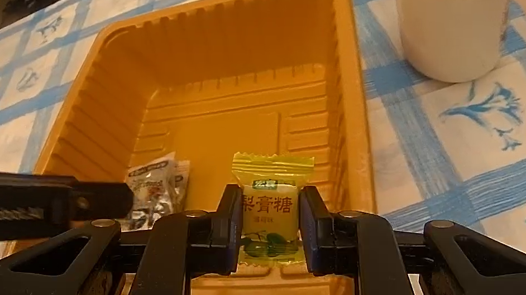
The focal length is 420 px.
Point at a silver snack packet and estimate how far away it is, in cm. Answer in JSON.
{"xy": [157, 184], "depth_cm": 26.5}
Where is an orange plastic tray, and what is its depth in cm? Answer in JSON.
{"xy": [215, 0], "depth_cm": 32.3}
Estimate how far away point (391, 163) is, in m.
0.254
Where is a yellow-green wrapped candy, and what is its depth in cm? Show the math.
Position in the image: (274, 201)
Edge pixels: (268, 263), (273, 155)
Span in pixels = sqrt((273 - 268)**2 + (263 - 155)**2) = 108 px
True span ~ 3.8 cm
Distance = focal length * true span / span in pixels = 420 * 3.8 / 108 = 14.8 cm
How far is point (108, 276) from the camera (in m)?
0.076
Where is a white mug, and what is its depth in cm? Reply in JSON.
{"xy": [449, 6], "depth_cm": 22.9}
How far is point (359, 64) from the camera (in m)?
0.231
